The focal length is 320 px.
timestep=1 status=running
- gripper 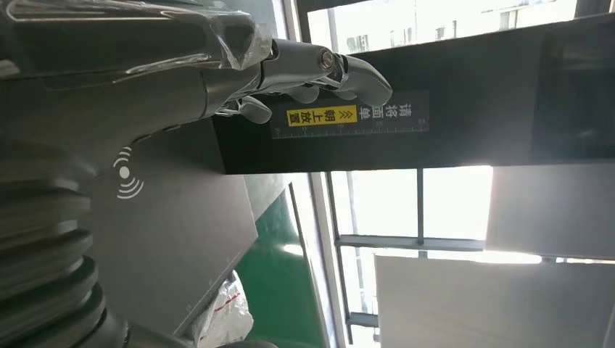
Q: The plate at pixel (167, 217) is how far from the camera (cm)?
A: About 37.2 centimeters.
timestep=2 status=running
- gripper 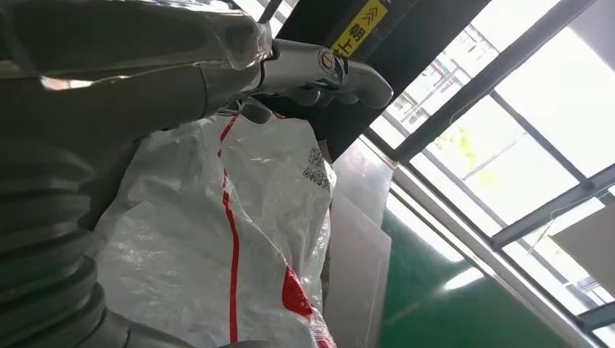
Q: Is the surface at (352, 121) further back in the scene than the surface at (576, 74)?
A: No.
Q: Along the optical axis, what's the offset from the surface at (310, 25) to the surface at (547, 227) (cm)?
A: About 149.0 centimeters.
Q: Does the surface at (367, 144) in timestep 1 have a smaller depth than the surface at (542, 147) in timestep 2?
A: Yes.
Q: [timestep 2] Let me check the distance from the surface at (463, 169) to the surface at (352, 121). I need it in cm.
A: About 179.3 centimeters.
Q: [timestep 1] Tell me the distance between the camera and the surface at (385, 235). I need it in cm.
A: About 233.0 centimeters.
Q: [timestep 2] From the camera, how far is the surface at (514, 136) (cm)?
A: About 176.8 centimeters.
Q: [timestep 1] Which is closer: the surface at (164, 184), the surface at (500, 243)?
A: The surface at (164, 184).
